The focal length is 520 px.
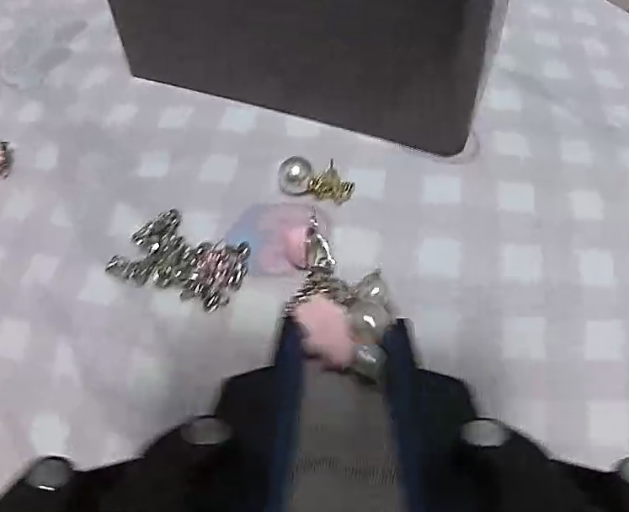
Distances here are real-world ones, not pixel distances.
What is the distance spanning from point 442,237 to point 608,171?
6.9cm

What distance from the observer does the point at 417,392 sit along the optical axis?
93 millimetres

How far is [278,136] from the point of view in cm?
17.7

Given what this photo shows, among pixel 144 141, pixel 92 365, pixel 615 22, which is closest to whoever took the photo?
pixel 92 365

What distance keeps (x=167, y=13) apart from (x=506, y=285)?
14.4 cm

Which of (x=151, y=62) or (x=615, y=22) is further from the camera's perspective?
(x=615, y=22)

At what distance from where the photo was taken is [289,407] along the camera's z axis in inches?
3.58

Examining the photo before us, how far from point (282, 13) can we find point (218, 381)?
0.107 metres

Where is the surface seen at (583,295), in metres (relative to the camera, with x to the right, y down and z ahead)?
(0.077, 0.013, 0.136)

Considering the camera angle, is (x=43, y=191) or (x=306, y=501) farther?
(x=43, y=191)

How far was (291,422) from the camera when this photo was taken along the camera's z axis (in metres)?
0.089

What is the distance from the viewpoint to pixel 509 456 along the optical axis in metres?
0.072

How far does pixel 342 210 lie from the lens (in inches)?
6.21

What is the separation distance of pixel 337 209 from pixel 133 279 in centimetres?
6.5

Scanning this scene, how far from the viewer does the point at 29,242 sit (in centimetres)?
15.8

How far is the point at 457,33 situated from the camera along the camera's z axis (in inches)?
4.99

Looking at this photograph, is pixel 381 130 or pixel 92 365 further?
pixel 381 130

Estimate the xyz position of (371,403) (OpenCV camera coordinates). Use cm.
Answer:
(1.4, 3.7, 12.5)

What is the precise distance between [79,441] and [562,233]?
15.1 cm

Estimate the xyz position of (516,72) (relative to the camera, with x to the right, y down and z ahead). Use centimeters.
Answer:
(8.2, -7.3, 19.0)

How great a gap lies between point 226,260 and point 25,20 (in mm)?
215

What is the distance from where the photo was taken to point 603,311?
0.132 metres

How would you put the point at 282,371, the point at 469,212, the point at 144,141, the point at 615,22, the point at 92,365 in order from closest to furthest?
the point at 282,371 → the point at 92,365 → the point at 469,212 → the point at 144,141 → the point at 615,22
